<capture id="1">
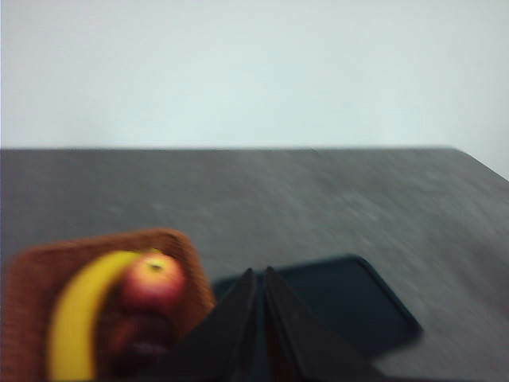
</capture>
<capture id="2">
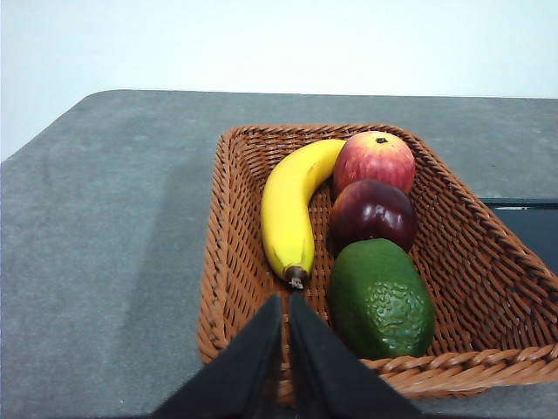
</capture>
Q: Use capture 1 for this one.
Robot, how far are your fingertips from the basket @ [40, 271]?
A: roughly 38.2 centimeters
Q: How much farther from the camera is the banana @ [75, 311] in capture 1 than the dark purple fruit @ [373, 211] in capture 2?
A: 9.3 centimeters
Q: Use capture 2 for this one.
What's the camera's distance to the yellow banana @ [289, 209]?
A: roughly 29.1 centimeters
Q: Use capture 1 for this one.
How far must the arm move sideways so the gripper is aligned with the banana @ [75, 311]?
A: left by 18.8 centimeters
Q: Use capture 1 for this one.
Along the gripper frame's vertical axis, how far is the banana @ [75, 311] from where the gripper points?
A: down by 17.2 centimeters
